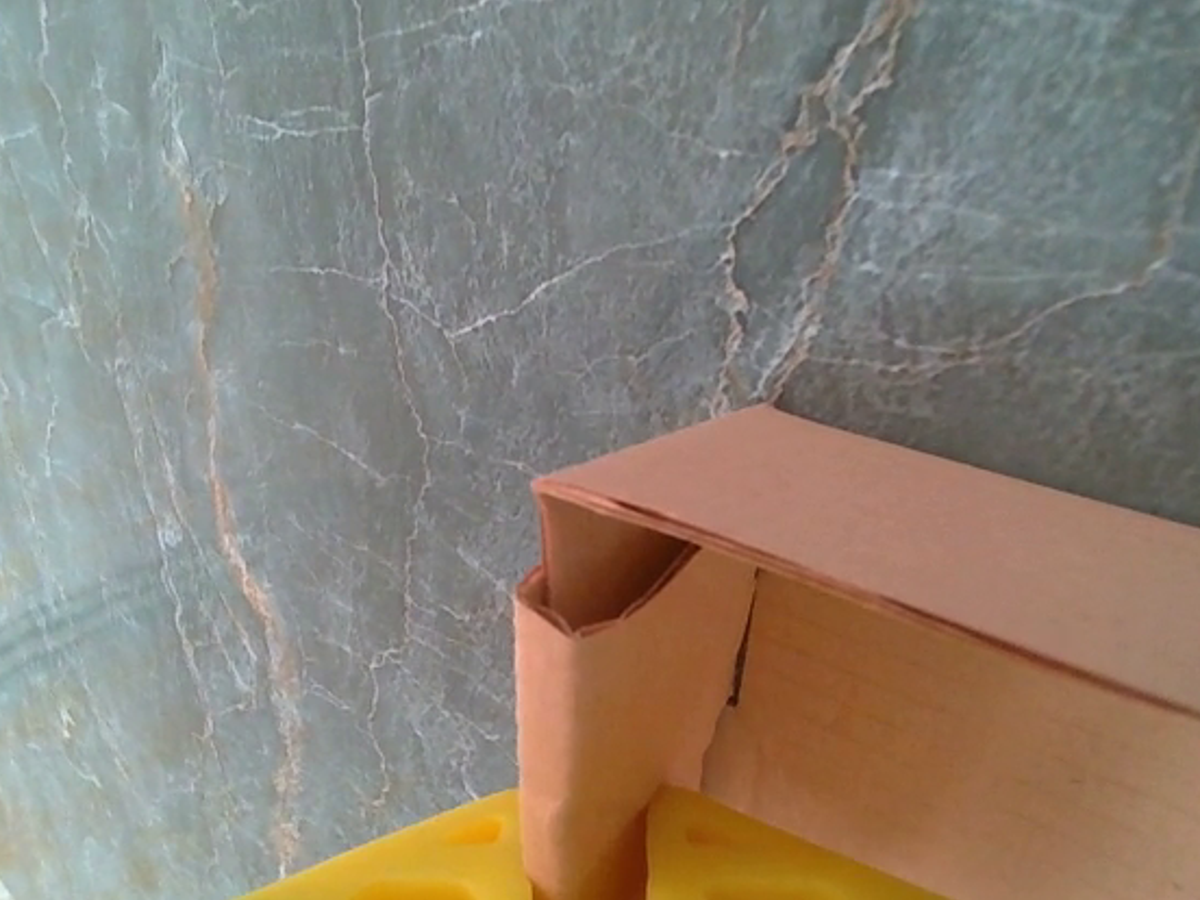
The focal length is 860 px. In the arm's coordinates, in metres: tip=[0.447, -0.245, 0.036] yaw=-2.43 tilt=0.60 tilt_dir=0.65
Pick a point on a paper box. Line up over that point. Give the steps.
Paper box: pixel (985, 709)
Going straight down, the gripper lands at: (671, 748)
Error right in the image ≈ 0.033 m
Error up in the image ≈ 0.019 m
Image right, in the arm's axes = (cos(yaw), sin(yaw)) = (cos(-2.43), sin(-2.43)) = (-0.757, -0.653)
Image up, in the arm's axes = (-sin(yaw), cos(yaw)) = (0.653, -0.757)
Move = error right × image right + error up × image up = 0.033 × (-0.757, -0.653) + 0.019 × (0.653, -0.757) = (-0.013, -0.036) m
Target = tip + move = (0.447, -0.245) + (-0.013, -0.036) = (0.434, -0.281) m
Length of the move = √((-0.013)² + (-0.036)²) = 0.038 m
Lined up before moving (within 0.02 m)? 0.038 ≥ 0.02, so no
